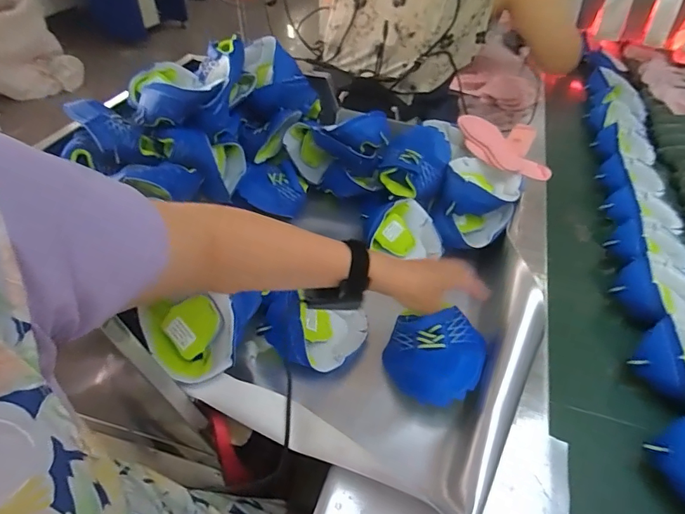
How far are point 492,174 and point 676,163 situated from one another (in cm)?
60.6

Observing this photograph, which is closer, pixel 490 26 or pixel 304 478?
pixel 304 478

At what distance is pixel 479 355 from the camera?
584 millimetres

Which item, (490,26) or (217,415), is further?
(490,26)

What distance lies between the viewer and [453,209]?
2.546 ft

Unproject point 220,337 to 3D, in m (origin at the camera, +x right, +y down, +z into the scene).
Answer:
(-0.134, 0.089, 0.501)

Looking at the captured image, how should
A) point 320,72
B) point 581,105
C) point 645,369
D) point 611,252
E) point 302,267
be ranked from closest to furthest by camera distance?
point 302,267, point 645,369, point 611,252, point 320,72, point 581,105

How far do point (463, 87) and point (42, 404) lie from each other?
4.640 feet

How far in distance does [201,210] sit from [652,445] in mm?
580

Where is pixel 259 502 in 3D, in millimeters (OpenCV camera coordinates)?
(-106, 311, 579)

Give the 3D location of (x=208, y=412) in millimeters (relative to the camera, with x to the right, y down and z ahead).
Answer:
(-152, 176, 518)

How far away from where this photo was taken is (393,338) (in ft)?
2.033

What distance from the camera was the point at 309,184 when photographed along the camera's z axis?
899 mm

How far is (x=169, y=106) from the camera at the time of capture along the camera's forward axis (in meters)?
0.683

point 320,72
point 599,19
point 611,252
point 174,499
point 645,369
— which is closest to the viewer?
point 174,499

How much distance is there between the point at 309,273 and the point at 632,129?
1113mm

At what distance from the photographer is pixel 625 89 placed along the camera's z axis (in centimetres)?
135.5

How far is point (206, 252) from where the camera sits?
405mm

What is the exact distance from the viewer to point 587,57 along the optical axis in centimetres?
164.6

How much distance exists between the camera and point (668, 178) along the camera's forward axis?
109.4 centimetres

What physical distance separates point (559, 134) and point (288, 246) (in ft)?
3.796

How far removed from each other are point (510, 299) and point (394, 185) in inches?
12.65

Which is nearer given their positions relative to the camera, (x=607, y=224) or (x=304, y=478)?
(x=304, y=478)
